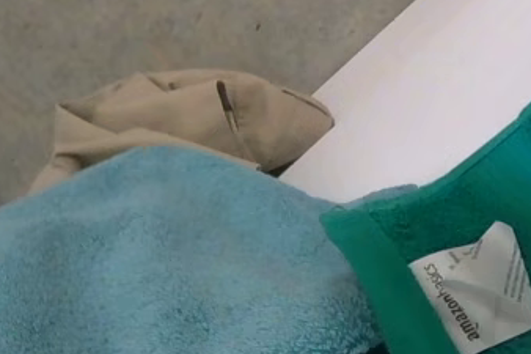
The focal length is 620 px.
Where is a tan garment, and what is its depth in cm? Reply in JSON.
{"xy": [121, 121], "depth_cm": 49.4}
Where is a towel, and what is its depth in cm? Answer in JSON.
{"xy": [135, 329], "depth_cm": 22.4}
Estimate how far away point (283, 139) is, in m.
0.559
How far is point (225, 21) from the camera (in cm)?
69.2
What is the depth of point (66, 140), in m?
0.492
